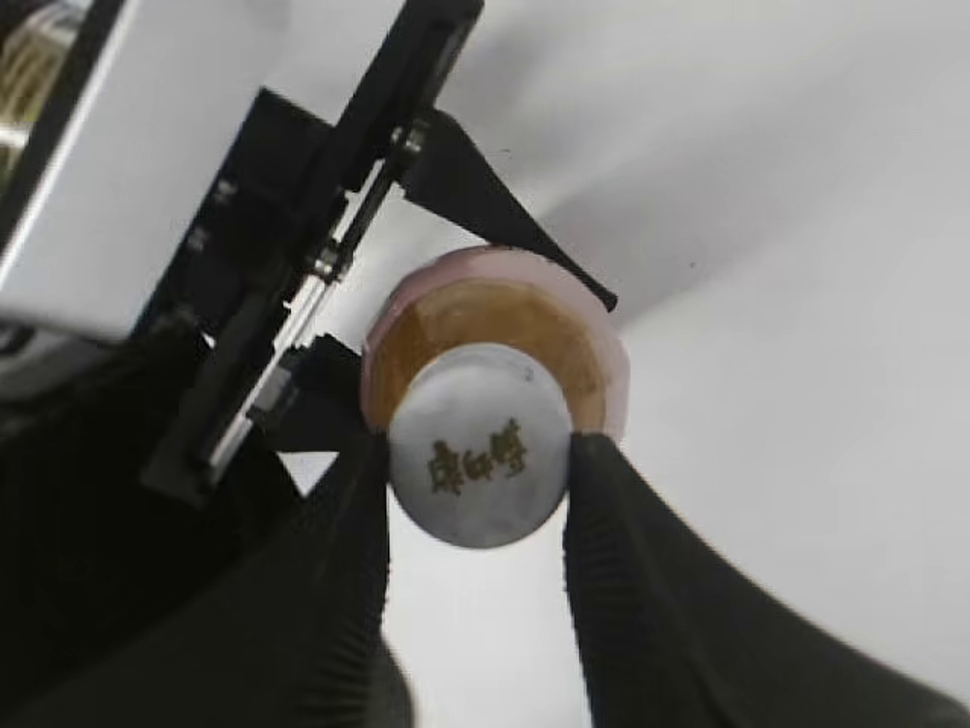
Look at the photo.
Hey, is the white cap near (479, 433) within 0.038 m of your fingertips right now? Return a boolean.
true

